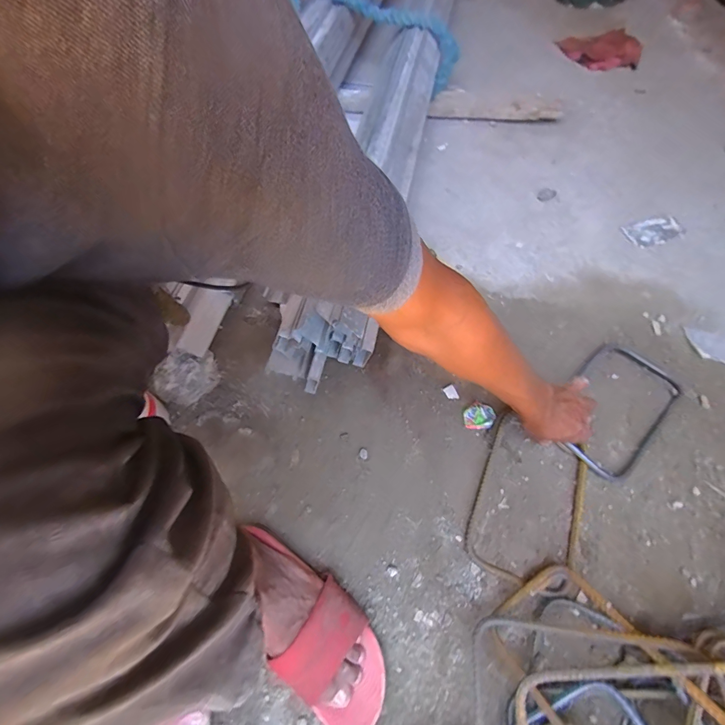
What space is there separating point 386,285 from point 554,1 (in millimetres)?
2393

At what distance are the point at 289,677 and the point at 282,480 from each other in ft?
0.795

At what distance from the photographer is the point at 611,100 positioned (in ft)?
3.900

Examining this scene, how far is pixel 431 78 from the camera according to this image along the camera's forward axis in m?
1.076

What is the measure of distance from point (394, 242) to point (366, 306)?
0.049 meters

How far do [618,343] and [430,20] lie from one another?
1.102m

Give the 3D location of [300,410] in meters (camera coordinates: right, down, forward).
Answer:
(-0.106, 0.081, 0.660)

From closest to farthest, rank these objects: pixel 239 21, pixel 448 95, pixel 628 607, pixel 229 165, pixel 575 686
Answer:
pixel 239 21, pixel 229 165, pixel 575 686, pixel 628 607, pixel 448 95

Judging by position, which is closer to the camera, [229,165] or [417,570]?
[229,165]

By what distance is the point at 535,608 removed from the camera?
1.653 feet

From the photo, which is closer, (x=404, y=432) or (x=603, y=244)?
(x=404, y=432)

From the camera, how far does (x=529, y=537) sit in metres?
0.548

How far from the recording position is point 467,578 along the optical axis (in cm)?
52.9

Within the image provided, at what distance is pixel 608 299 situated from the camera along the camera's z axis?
76.8 centimetres

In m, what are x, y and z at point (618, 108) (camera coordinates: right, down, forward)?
(0.769, -0.764, 1.163)

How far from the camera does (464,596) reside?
520 mm

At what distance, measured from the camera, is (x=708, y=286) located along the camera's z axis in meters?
0.777

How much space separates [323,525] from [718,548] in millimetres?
550

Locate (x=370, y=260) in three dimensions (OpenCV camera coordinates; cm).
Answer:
(0.5, -6.5, 24.7)

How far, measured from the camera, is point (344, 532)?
1.839ft

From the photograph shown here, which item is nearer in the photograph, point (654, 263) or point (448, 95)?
point (654, 263)

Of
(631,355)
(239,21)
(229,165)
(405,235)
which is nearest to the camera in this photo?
(239,21)

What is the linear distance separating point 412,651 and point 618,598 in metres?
0.281
